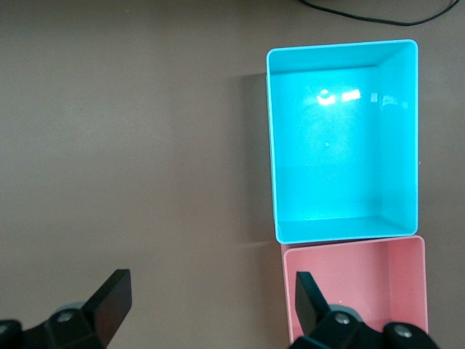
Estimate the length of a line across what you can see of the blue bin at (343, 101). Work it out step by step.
Actual span ≈ 32.0 cm
Edges: (341, 44), (351, 238)
Apparent span = √((351 − 341)² + (238 − 44)²) = 194 px
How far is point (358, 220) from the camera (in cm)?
54.9
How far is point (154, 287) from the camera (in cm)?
58.5
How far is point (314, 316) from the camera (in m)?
0.114
